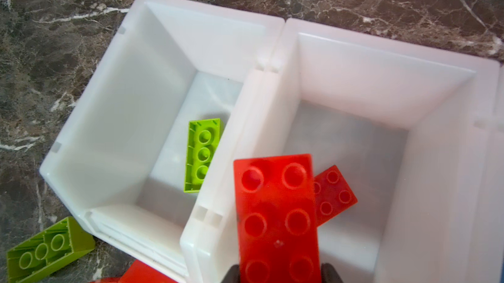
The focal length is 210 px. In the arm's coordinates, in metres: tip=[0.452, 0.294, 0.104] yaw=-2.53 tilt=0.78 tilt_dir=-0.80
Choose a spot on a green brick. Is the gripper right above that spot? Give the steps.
Green brick: pixel (63, 243)
Going straight down, the gripper lands at: (277, 275)
Gap right in the image ≈ -0.200 m
Gap up in the image ≈ 0.007 m
Image right, in the arm's axes = (cos(yaw), sin(yaw)) = (cos(-2.53), sin(-2.53)) = (-0.819, -0.574)
Image up, in the arm's axes = (-sin(yaw), cos(yaw)) = (0.574, -0.819)
Move = gap right × image right + gap up × image up = -0.200 × (-0.819, -0.574) + 0.007 × (0.574, -0.819) = (0.168, 0.109) m
New position = tip + move = (0.452, 0.294) + (0.168, 0.109) = (0.620, 0.403) m
Length of the move = √(0.168² + 0.109²) = 0.200 m
Lined up (within 0.02 m)? 0.200 ≥ 0.02, so no
